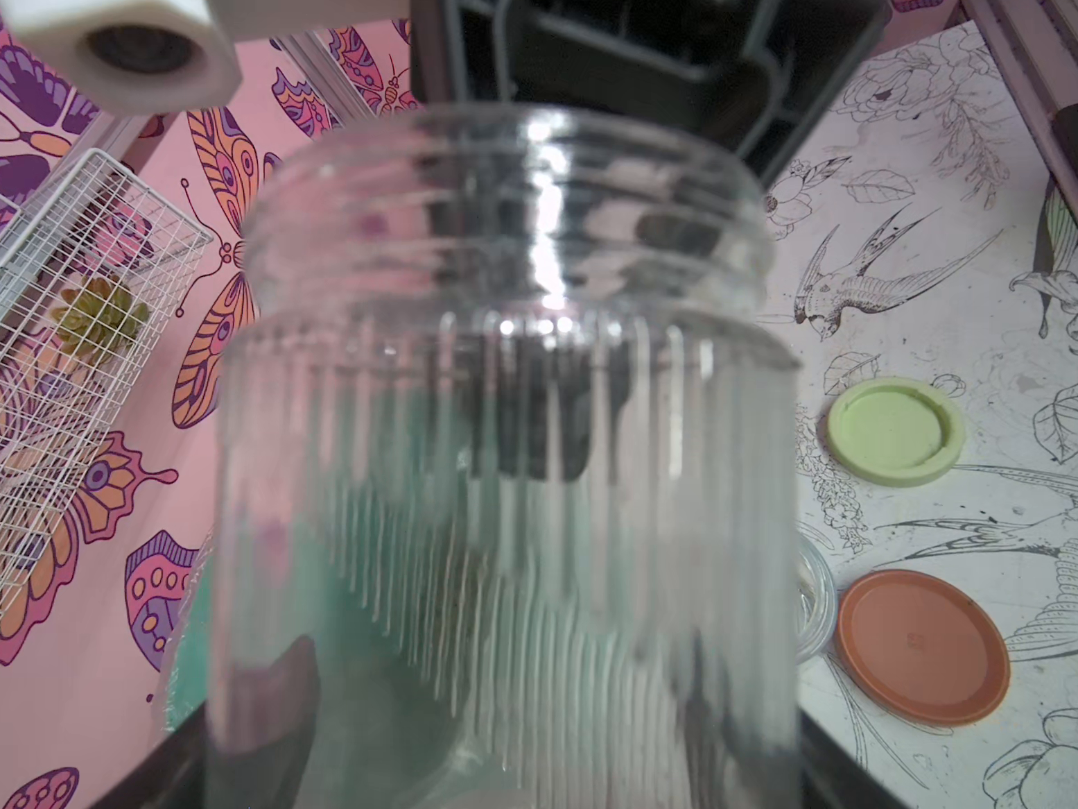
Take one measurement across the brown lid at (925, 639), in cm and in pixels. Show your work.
Physical span ≈ 8.2 cm
Edge pixels: (896, 713), (948, 584)
Apparent span = √((948 - 896)² + (713 - 584)²) = 139 px
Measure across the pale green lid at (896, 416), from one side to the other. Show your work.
Physical span ≈ 8.0 cm
Edge pixels: (896, 378), (896, 486)
Apparent span = 486 - 378 = 108 px
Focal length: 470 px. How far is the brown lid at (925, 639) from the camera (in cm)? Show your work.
Distance = focal length × physical span / apparent span = 470 × 8.2 / 139 = 27.7 cm
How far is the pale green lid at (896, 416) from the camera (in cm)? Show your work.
Distance = focal length × physical span / apparent span = 470 × 8.0 / 108 = 34.8 cm
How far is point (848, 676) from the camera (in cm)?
31.5
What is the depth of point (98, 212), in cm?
44.5
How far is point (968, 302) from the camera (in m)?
0.376
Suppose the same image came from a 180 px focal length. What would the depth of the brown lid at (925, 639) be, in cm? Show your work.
Distance = focal length × physical span / apparent span = 180 × 8.2 / 139 = 10.6 cm
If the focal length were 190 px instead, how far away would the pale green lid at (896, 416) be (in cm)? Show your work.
Distance = focal length × physical span / apparent span = 190 × 8.0 / 108 = 14.1 cm
